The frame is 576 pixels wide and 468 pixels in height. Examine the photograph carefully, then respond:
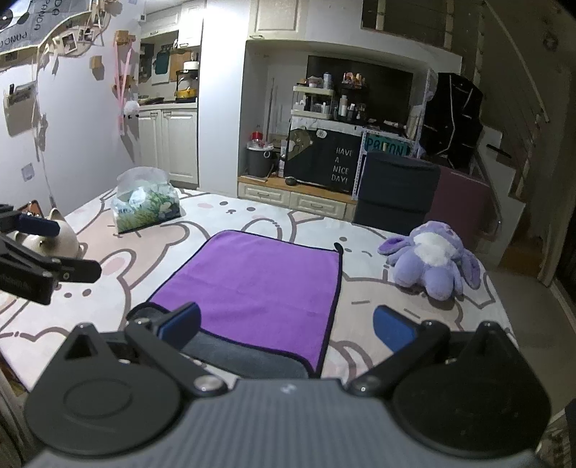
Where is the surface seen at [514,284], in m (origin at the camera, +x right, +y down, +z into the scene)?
(2.054, 0.360, 1.765)

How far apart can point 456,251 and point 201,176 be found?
7.842ft

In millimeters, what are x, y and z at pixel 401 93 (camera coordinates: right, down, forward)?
(1000, -1325, 1930)

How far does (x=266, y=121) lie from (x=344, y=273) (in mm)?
2297

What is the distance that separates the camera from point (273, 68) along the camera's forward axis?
214.2 centimetres

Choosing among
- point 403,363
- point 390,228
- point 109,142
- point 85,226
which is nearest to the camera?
point 403,363

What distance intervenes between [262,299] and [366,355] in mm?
192

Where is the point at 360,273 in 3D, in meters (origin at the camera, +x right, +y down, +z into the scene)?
(0.145, 0.059, 0.526)

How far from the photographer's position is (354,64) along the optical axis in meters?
1.912

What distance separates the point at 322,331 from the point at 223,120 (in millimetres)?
2171

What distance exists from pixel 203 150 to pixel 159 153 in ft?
1.932

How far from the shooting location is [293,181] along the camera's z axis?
7.452ft

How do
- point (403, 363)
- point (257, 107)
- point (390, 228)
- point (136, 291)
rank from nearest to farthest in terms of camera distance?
point (403, 363), point (136, 291), point (390, 228), point (257, 107)

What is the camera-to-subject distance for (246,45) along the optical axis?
1712 mm

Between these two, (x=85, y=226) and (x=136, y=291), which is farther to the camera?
(x=85, y=226)

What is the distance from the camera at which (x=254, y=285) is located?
0.464 meters

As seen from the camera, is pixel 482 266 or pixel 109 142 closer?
pixel 482 266

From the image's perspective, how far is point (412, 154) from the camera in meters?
1.834

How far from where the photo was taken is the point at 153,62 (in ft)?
7.771

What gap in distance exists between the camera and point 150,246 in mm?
530

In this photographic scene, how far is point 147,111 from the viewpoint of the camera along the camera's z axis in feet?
7.316

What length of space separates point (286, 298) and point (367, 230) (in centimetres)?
33.9

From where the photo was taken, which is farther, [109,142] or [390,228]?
[390,228]
